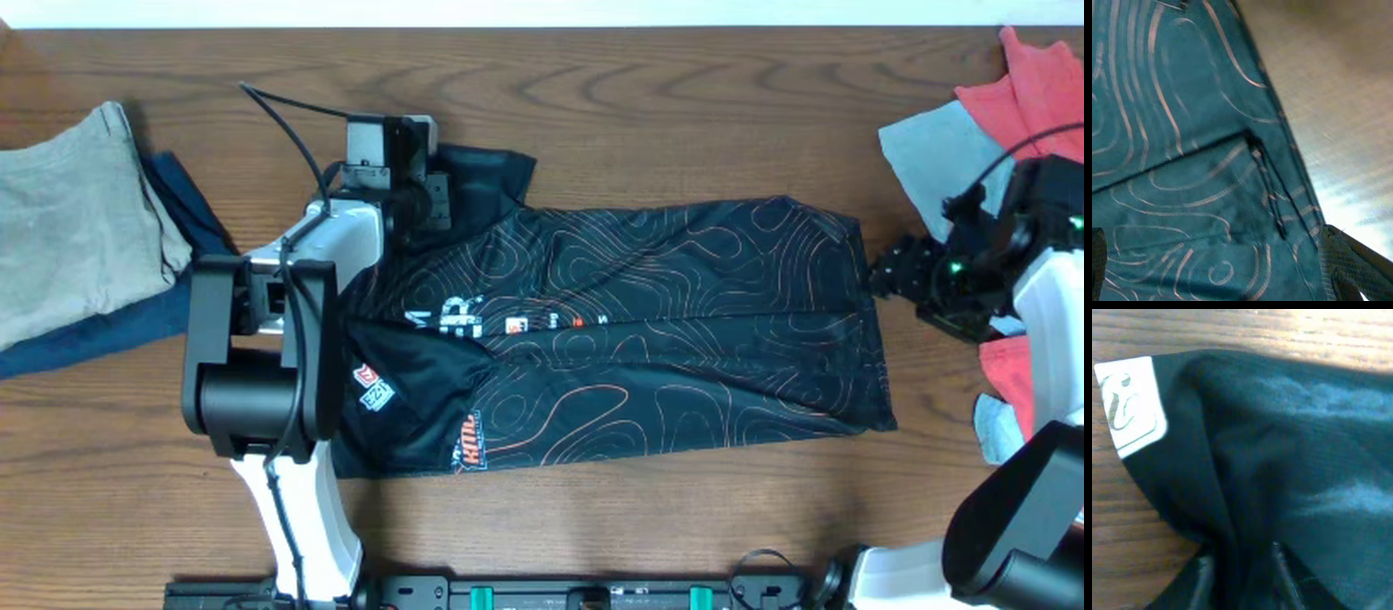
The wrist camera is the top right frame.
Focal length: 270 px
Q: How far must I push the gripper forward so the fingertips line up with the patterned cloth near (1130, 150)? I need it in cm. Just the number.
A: 12.6
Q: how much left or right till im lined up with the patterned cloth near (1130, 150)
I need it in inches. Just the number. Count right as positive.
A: -2.6
